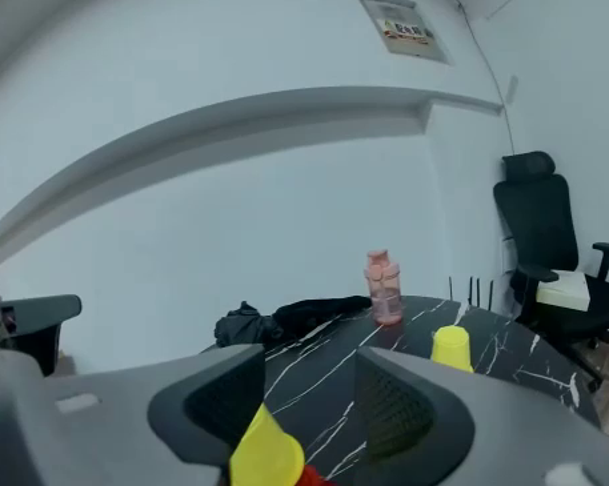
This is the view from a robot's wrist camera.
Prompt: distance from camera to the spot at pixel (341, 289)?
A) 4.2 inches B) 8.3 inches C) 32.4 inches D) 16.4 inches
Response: C

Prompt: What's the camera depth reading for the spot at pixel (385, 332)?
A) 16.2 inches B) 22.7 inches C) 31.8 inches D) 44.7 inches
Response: A

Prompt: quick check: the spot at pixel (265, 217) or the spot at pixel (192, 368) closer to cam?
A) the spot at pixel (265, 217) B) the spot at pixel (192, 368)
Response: B

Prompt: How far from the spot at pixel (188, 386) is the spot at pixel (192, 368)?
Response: 0.5 inches

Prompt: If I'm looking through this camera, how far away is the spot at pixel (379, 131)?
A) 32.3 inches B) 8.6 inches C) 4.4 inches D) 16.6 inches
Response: A

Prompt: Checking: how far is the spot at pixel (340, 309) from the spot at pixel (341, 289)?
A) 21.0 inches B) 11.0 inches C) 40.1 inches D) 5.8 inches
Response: B

